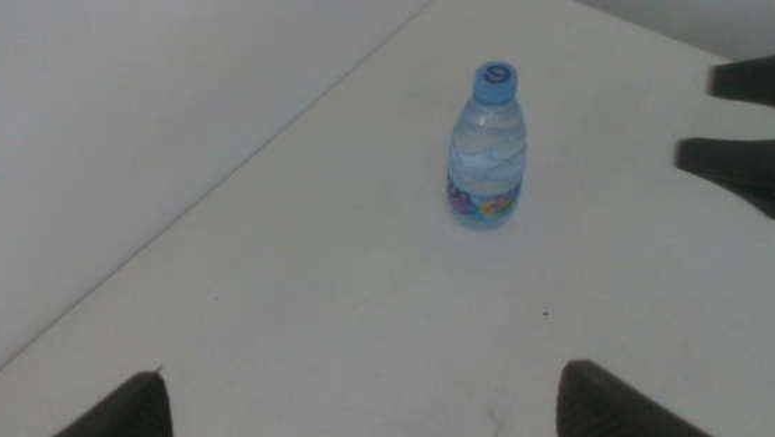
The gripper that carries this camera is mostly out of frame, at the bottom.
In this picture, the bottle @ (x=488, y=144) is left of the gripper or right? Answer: right
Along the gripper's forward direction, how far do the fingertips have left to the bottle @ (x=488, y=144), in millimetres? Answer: 381
